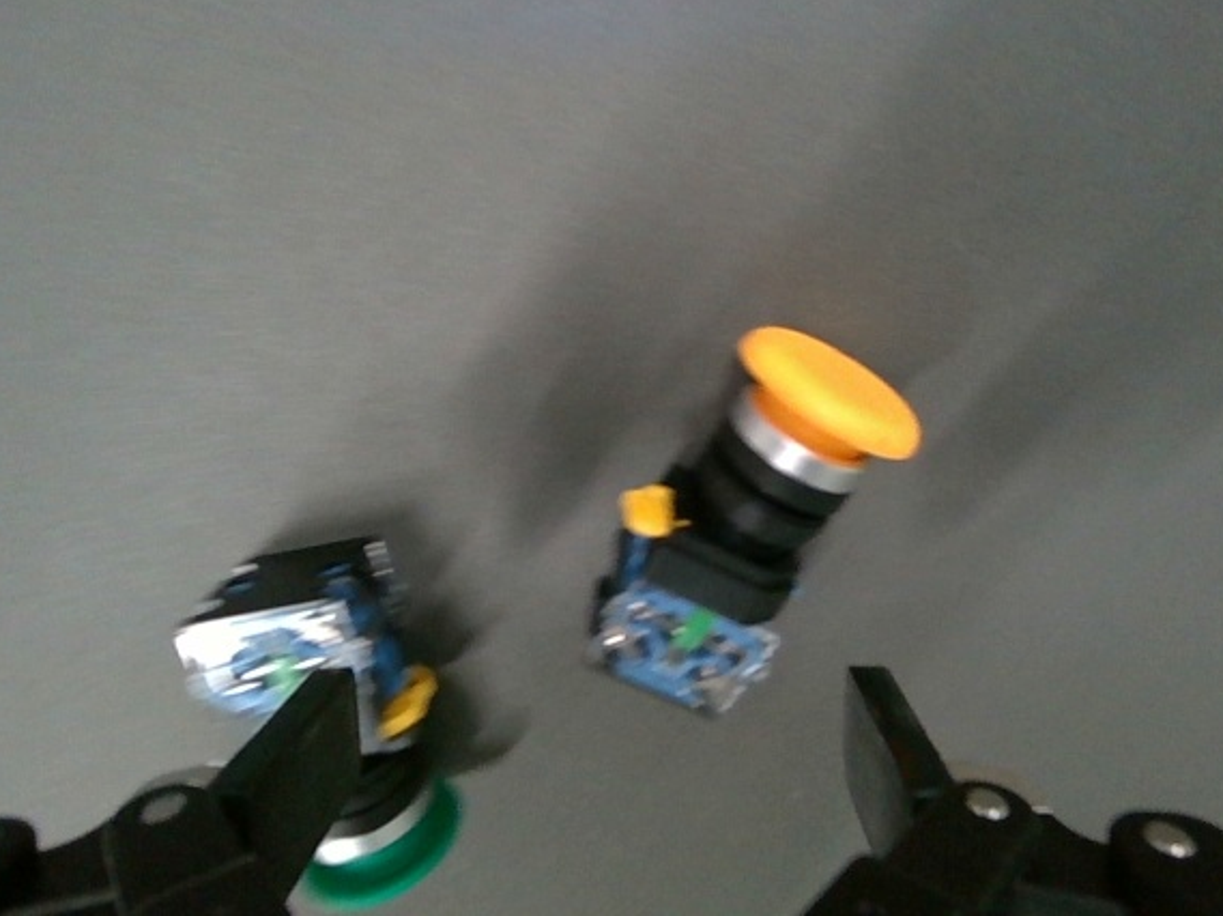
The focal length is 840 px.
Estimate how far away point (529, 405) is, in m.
0.182
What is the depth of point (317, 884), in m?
0.186
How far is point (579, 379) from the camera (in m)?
0.180
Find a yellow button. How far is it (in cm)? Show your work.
Position in the image: (817, 394)
Edges: (739, 350), (914, 452)
Apparent size = sqrt((914 - 739)^2 + (452 - 350)^2) = 203 px
True size ≈ 3.8 cm
Distance = focal length * true size / apparent size = 840 * 3.8 / 203 = 15.7 cm
